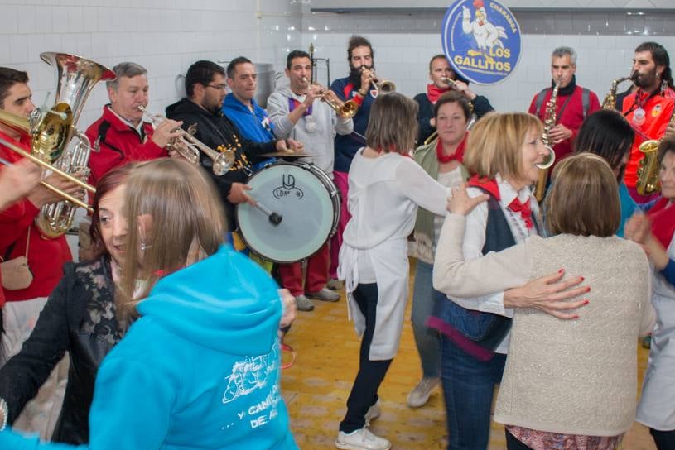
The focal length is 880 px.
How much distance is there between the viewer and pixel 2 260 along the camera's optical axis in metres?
3.69

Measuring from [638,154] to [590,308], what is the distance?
361 centimetres

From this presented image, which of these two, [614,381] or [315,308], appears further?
[315,308]

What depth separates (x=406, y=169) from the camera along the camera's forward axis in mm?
3934

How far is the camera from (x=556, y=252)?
2.58 metres

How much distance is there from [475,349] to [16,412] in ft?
5.03

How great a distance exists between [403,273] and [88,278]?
2.10 metres

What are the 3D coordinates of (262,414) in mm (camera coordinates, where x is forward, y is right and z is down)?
(1931, -162, 414)

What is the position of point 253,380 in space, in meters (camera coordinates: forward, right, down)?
(1.91, -0.18, 0.33)

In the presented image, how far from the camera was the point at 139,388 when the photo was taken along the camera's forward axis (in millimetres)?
1742

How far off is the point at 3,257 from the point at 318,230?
2254mm

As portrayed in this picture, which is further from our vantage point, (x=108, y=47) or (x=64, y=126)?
(x=108, y=47)

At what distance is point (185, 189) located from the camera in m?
1.90

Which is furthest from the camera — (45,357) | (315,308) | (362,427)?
(315,308)

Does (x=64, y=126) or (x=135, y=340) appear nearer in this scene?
(x=135, y=340)

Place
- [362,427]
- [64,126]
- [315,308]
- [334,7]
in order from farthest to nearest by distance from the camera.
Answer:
[334,7] > [315,308] > [362,427] > [64,126]

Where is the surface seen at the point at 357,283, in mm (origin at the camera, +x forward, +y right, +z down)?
(4135, 93, 272)

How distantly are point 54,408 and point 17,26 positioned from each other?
234cm

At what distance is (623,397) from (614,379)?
2.5 inches

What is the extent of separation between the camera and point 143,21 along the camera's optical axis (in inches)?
253

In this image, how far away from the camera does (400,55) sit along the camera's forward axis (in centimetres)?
919

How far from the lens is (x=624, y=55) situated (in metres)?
8.58

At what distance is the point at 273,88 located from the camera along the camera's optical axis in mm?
8528
